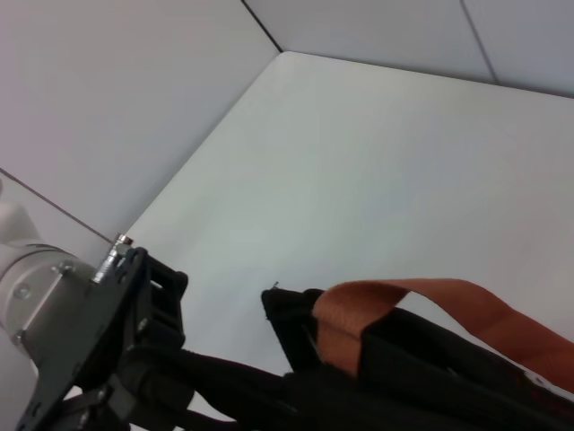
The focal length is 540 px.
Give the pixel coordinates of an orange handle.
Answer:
[369,303]

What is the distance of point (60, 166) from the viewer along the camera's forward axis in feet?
2.637

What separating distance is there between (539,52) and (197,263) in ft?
1.473

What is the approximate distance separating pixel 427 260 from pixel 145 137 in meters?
0.532

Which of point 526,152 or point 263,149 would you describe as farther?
point 263,149

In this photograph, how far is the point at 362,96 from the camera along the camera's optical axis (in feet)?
2.260

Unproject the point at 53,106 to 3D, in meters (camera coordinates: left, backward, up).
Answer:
(0.336, -0.768, 0.154)

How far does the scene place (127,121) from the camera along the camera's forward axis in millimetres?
834

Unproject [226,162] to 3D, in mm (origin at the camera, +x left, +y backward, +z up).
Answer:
(97, -789, 79)

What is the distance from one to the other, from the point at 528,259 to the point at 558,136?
4.99 inches

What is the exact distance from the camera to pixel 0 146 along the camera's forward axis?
0.750 metres

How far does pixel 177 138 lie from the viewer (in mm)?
888

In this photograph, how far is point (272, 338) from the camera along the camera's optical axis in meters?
0.554

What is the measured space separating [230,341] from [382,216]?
211mm

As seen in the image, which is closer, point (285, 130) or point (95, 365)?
point (95, 365)

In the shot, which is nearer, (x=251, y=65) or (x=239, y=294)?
(x=239, y=294)

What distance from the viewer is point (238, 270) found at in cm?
64.3

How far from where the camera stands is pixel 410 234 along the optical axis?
52.4 cm
